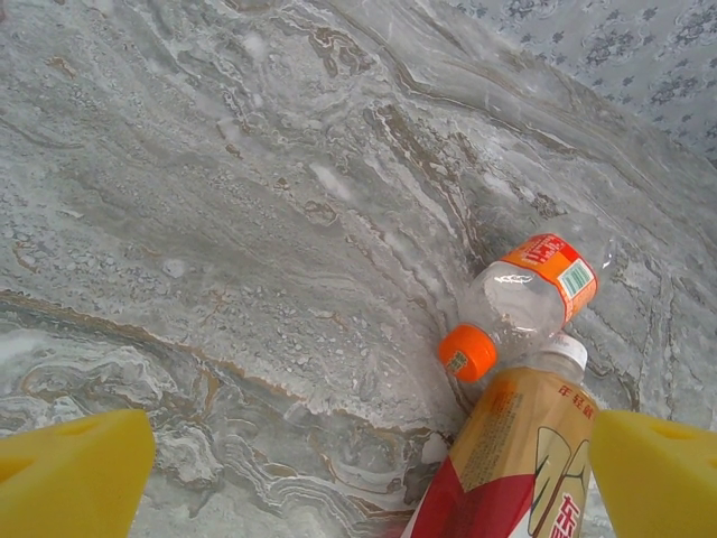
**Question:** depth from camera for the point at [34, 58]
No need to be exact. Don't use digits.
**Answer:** two hundred thirty millimetres

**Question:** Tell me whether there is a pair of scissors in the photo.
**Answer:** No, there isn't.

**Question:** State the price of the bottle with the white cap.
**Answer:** Can't tell from the photo.

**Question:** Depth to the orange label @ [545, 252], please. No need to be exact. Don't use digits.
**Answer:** two hundred eighty-four millimetres

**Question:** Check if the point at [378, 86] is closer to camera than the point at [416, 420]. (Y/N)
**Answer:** N

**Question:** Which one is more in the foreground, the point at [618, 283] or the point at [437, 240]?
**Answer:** the point at [437, 240]

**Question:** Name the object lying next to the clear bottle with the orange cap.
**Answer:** A gold and red bottle.

